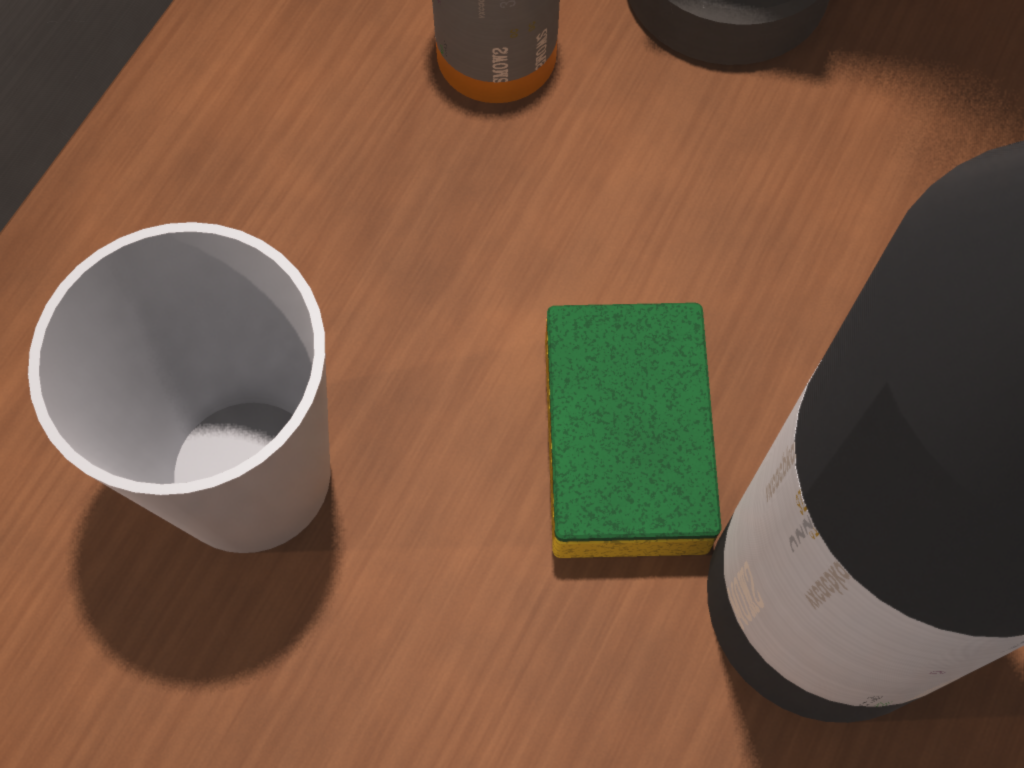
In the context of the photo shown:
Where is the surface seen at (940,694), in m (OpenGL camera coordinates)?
(0.149, -0.108, -0.458)

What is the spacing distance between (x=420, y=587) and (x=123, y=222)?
191 millimetres

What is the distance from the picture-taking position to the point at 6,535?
1.567 feet

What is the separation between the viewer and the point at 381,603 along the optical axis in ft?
1.539

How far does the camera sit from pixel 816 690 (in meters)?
0.413

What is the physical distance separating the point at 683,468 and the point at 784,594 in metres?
0.096

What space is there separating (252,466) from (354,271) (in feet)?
0.540

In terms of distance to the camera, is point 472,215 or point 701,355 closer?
point 701,355

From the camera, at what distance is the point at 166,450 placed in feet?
1.556

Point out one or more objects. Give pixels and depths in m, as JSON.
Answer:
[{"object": "sponge", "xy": [630, 431], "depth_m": 0.462}]

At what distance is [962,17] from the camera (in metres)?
0.562

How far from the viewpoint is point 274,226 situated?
1.721ft

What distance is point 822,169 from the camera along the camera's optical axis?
0.535 meters

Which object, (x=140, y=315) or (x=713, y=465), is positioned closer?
(x=140, y=315)

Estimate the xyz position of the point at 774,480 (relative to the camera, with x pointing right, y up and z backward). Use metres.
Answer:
(0.070, -0.026, -0.352)

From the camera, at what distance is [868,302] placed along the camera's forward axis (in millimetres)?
264

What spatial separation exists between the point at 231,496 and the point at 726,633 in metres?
0.175

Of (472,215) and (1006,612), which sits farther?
(472,215)
